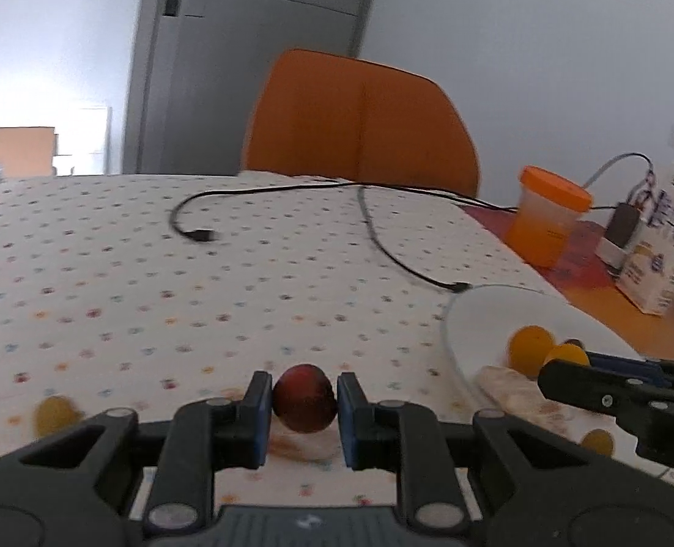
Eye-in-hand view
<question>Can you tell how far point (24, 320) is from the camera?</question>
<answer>240 mm</answer>
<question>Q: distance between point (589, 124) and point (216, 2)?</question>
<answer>1269 mm</answer>
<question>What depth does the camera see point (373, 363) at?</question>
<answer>301 mm</answer>
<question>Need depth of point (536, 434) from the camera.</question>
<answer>85 mm</answer>
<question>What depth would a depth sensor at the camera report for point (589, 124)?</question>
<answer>891 mm</answer>
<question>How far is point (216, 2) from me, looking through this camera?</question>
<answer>1367 mm</answer>
